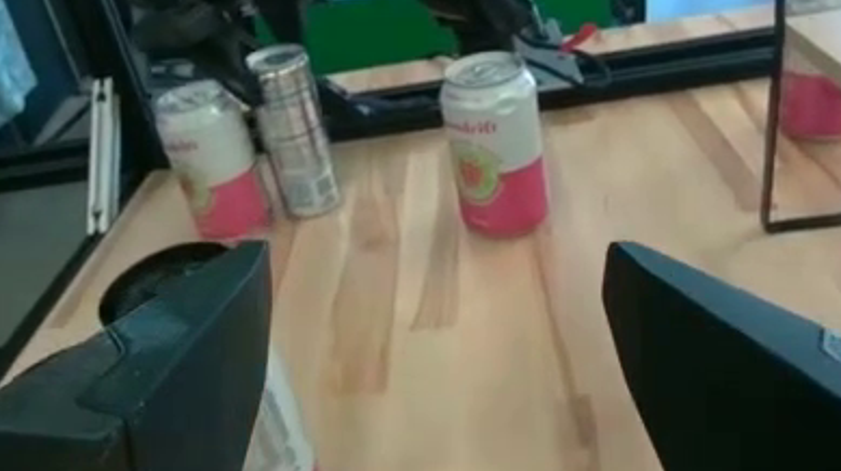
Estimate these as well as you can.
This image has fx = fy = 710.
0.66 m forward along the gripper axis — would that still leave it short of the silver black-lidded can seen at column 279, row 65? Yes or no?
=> no
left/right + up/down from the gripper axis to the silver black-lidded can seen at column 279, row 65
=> 95 mm left; 67 mm down
